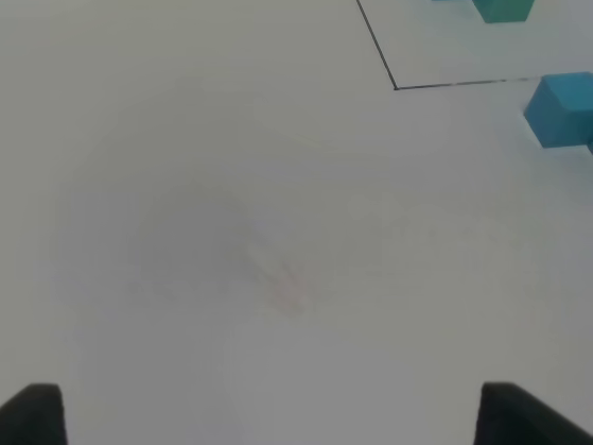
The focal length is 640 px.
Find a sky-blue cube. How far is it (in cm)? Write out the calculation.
Position in the image: (561, 107)
Edge pixels: (558, 74), (558, 147)
Span in the image = 147 - 74 = 73 px
Physical span ≈ 5.5 cm
Depth = focal length × physical span / span in the image = 640 × 5.5 / 73 = 48.2 cm
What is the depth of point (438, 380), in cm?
38.1
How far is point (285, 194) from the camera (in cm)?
45.4
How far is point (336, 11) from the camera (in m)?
0.588
